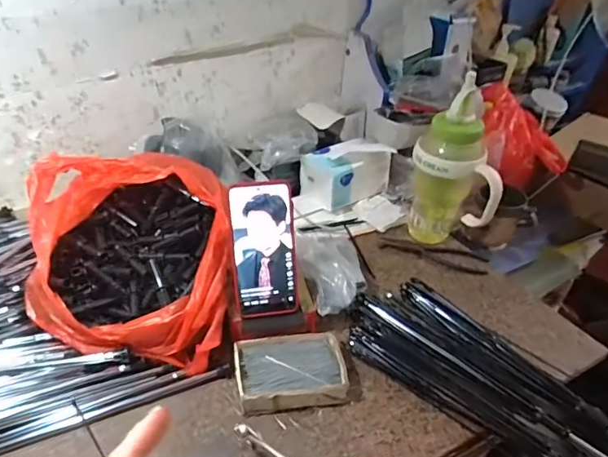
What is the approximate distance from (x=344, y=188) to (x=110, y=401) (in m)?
0.506

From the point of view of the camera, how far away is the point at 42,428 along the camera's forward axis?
19.25 inches

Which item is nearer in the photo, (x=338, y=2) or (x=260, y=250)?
(x=260, y=250)

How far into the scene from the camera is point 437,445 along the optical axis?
1.652 feet

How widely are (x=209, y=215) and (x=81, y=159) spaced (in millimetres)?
175

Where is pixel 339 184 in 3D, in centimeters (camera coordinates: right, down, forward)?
(5.9, -7.4, 81.0)

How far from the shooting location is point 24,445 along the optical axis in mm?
472

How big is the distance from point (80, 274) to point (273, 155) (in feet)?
1.321

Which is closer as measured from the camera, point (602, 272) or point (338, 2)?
point (338, 2)

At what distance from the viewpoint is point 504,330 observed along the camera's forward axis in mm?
653

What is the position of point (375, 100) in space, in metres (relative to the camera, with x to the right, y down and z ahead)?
(0.137, -0.246, 0.939)

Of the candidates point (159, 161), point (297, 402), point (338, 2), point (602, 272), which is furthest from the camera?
point (602, 272)

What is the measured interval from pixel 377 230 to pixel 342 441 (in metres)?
0.412

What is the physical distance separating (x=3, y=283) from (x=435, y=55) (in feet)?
2.886

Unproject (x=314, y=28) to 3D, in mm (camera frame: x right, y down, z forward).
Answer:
(16, -367, 899)

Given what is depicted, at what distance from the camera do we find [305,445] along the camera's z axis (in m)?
0.492

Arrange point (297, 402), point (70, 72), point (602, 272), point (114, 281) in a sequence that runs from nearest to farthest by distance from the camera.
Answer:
point (297, 402) < point (114, 281) < point (70, 72) < point (602, 272)

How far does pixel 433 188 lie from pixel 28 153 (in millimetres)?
670

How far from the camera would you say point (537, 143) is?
3.084ft

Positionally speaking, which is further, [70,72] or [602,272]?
[602,272]

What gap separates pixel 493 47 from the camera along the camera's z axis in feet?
3.827

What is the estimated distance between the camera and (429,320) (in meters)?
0.644

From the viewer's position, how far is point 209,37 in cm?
80.1
